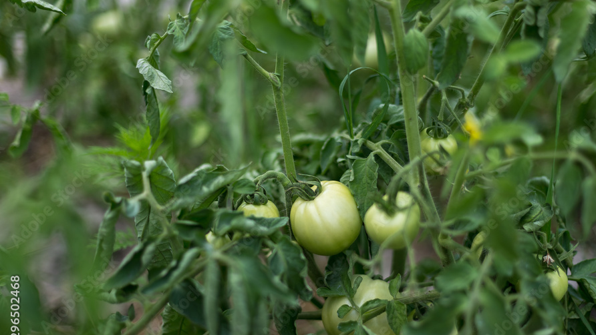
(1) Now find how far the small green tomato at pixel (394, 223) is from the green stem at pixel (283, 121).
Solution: About 167 mm.
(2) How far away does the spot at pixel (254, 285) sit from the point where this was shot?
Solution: About 499 mm.
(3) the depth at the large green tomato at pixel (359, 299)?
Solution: About 681 mm.
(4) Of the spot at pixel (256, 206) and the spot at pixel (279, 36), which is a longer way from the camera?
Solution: The spot at pixel (256, 206).
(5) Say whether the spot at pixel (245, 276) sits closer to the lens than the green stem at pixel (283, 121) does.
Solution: Yep.
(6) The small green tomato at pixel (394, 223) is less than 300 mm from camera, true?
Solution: Nope.
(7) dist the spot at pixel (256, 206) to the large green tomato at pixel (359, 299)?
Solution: About 141 mm.
